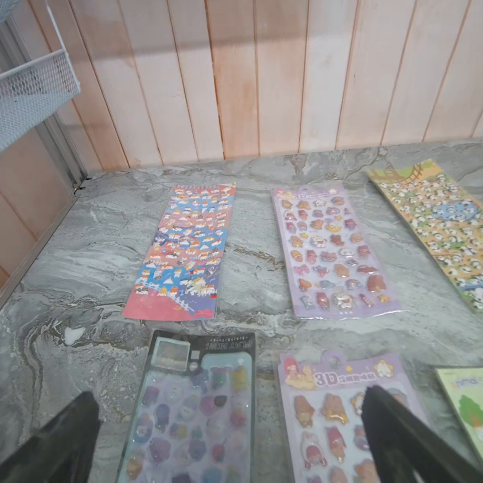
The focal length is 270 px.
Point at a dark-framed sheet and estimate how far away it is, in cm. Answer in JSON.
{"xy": [194, 418], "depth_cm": 20.1}
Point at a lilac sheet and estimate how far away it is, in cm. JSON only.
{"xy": [324, 422], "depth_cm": 19.1}
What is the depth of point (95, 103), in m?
0.435
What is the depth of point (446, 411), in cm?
18.8
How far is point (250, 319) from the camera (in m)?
0.252
